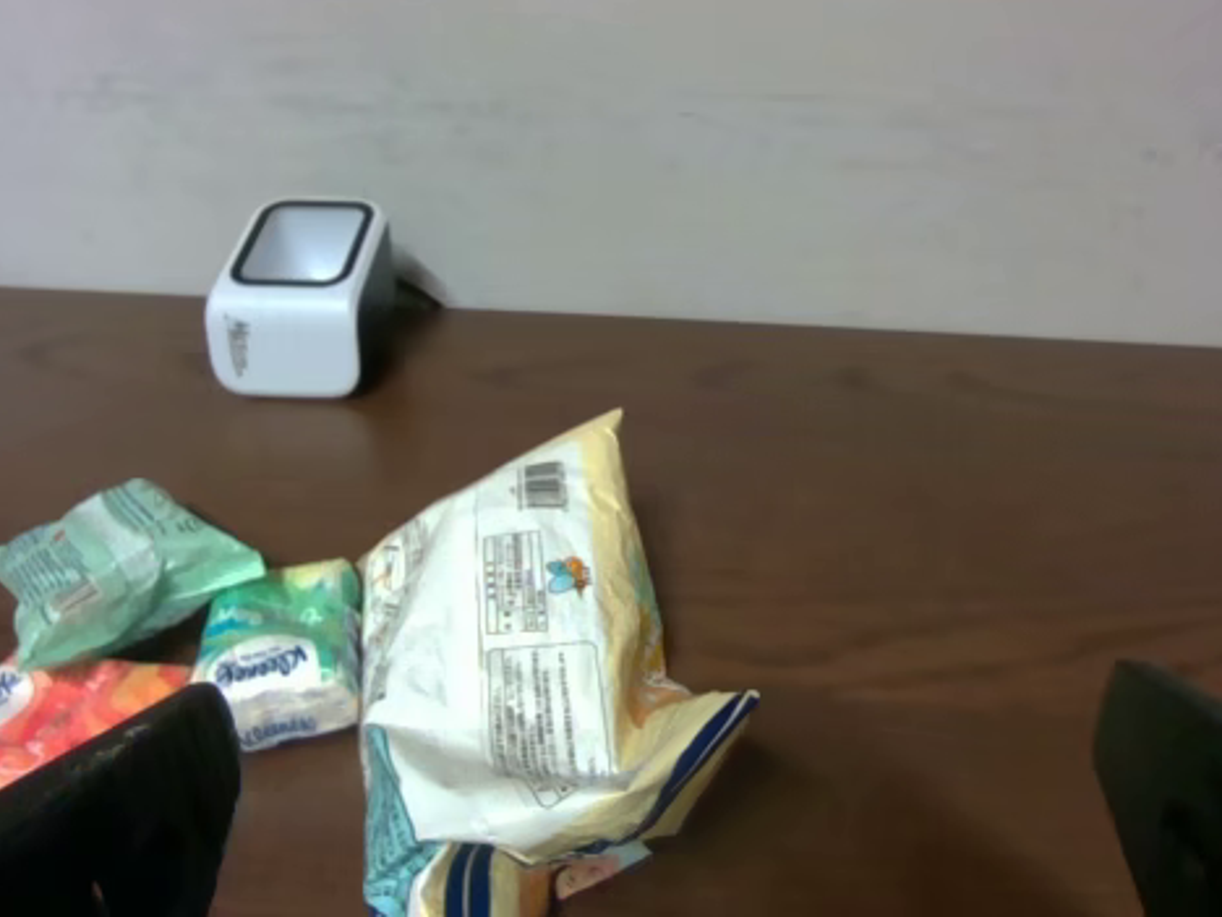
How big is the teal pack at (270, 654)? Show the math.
Actual span ≈ 5.0 cm
Edge pixels: (199, 654), (356, 654)
Span in pixels = 356 − 199 = 157 px
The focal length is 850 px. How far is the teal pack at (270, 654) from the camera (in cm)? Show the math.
Depth = focal length × actual span / span in pixels = 850 × 5.0 / 157 = 27.1 cm
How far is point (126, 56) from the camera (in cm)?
54.6
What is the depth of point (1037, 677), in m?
0.32
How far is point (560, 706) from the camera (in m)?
0.24
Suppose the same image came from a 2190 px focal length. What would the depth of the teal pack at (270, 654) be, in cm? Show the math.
Depth = focal length × actual span / span in pixels = 2190 × 5.0 / 157 = 69.7 cm
